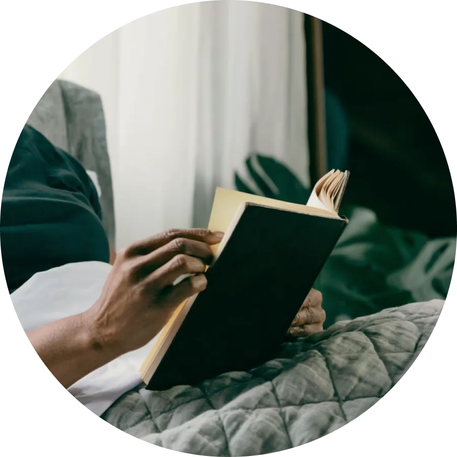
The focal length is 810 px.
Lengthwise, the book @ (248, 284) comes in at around 231 millimeters.
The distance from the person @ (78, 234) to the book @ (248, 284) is 157 millimeters.
